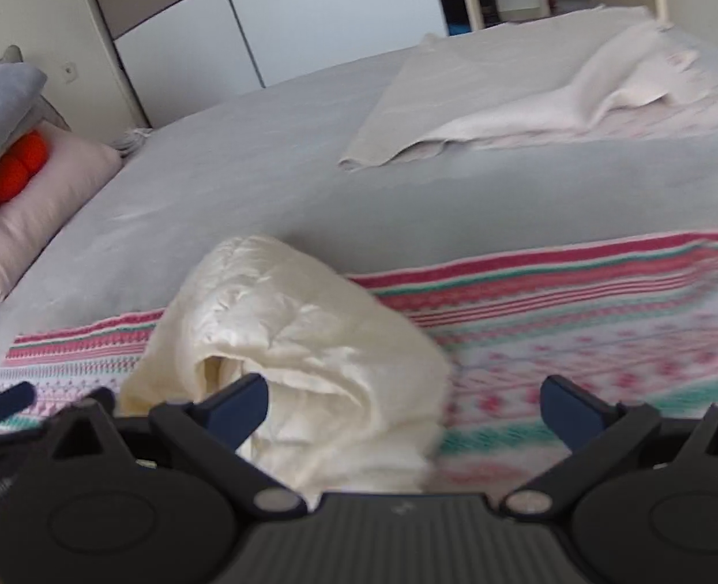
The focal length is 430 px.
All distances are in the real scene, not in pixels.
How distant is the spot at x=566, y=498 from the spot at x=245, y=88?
The distance is about 2110 millimetres.
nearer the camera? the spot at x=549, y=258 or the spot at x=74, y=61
The spot at x=549, y=258 is in front.
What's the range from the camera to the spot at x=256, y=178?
It's roughly 583 millimetres from the lens.
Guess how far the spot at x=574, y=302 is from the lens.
255 millimetres or so.
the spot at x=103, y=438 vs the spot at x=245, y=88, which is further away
It's the spot at x=245, y=88.
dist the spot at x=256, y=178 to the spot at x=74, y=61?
About 1867 millimetres.
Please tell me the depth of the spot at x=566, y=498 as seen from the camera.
Approximately 55 millimetres.
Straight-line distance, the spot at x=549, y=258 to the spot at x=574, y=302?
The distance is about 47 millimetres.
